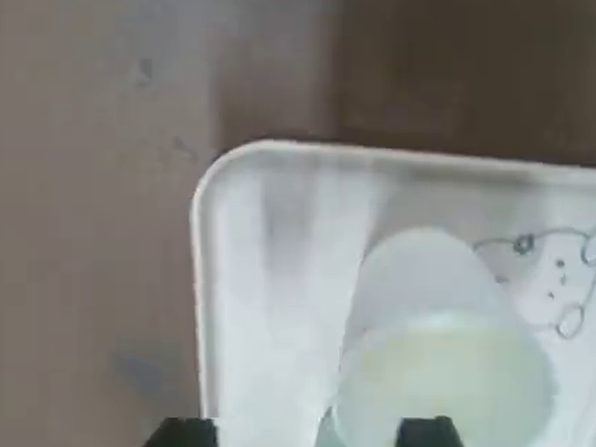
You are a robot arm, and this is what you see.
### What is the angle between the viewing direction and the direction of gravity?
25°

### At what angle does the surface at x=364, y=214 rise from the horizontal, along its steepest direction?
1°

